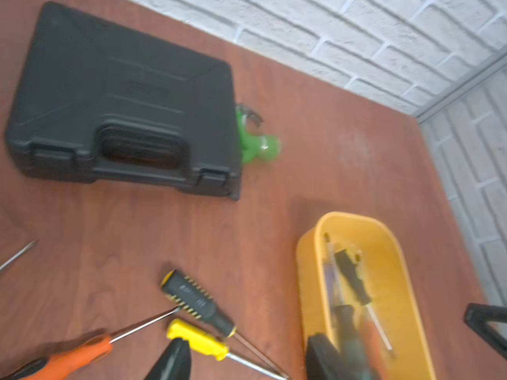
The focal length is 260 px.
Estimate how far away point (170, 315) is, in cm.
28.7
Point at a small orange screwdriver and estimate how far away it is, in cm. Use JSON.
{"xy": [43, 373], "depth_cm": 20.9}
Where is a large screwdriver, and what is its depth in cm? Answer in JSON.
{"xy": [180, 288], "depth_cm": 27.5}
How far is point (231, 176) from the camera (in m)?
0.319
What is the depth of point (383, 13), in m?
0.525
